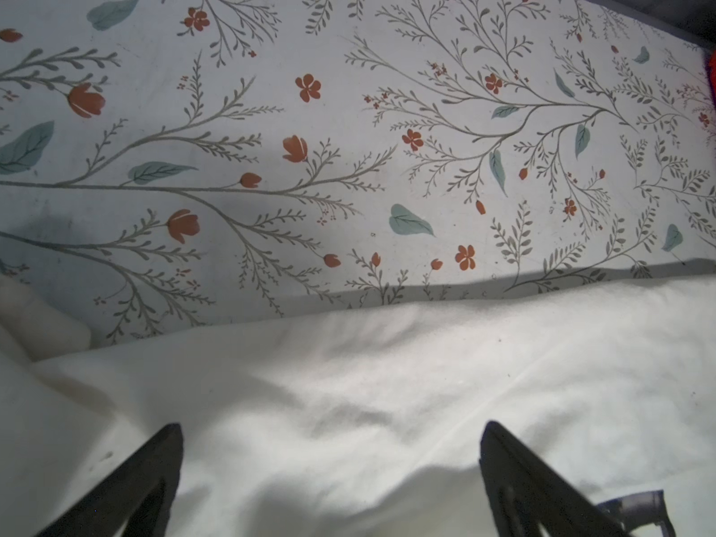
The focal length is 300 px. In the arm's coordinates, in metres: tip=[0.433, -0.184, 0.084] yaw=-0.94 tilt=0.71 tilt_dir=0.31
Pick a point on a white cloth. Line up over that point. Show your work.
White cloth: at (331, 412)
Where the gripper would land: (295, 403)
Offset right in the image: about 0.019 m
Offset up in the image: about -0.006 m
Image right, in the arm's axes = (cos(yaw), sin(yaw)) = (cos(-0.94), sin(-0.94)) = (0.590, -0.808)
Image up, in the arm's axes = (-sin(yaw), cos(yaw)) = (0.808, 0.590)
Move = offset right * image right + offset up * image up = 0.019 * (0.590, -0.808) + (-0.006) * (0.808, 0.590) = (0.006, -0.019) m
Goal = tip + move = (0.433, -0.184) + (0.006, -0.019) = (0.439, -0.203) m
Distance to move = sqrt(0.006^2 + (-0.019)^2) = 0.01992 m
Lined up to begin with (within 0.02 m)? 0.01992 < 0.02, so yes
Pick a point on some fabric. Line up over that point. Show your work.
Fabric: at (197, 163)
Where the gripper would land: (295, 403)
Offset right in the image: about -0.054 m
Offset up in the image: about 0.115 m
Image right, in the arm's axes = (cos(yaw), sin(yaw)) = (cos(-0.94), sin(-0.94)) = (0.590, -0.808)
Image up, in the arm's axes = (-sin(yaw), cos(yaw)) = (0.808, 0.590)
Move = offset right * image right + offset up * image up = -0.054 * (0.590, -0.808) + 0.115 * (0.808, 0.590) = (0.061, 0.111) m
Goal = tip + move = (0.433, -0.184) + (0.061, 0.111) = (0.494, -0.073) m
Distance to move = sqrt(0.061^2 + 0.111^2) = 0.127 m
Lined up to begin with (within 0.02 m)? 0.127 >= 0.02, so no
